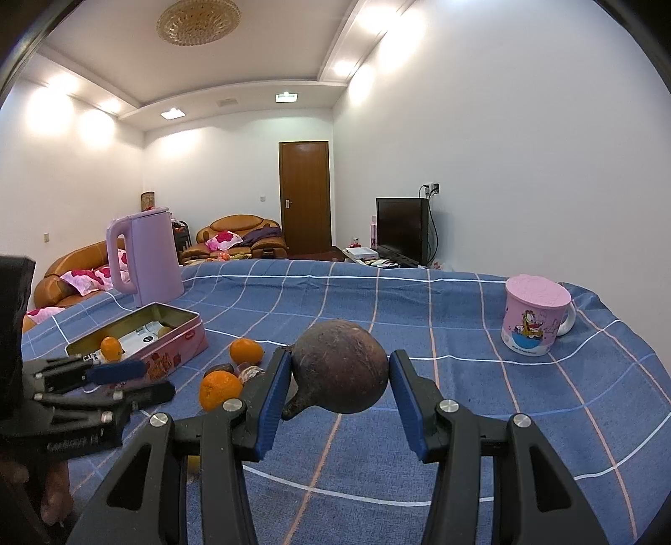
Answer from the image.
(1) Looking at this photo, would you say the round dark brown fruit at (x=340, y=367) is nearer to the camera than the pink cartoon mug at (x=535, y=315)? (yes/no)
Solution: yes
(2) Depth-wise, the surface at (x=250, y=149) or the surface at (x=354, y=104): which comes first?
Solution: the surface at (x=354, y=104)
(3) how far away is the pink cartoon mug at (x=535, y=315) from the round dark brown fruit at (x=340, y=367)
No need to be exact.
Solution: approximately 28 cm
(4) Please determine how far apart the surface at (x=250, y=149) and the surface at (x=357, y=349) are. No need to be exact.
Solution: approximately 465 cm
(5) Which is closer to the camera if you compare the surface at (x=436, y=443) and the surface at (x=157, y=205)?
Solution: the surface at (x=436, y=443)
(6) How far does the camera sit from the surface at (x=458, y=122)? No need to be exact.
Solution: approximately 117 cm
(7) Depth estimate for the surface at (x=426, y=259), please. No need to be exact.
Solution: approximately 161 cm
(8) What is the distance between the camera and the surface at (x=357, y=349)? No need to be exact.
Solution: approximately 11 cm
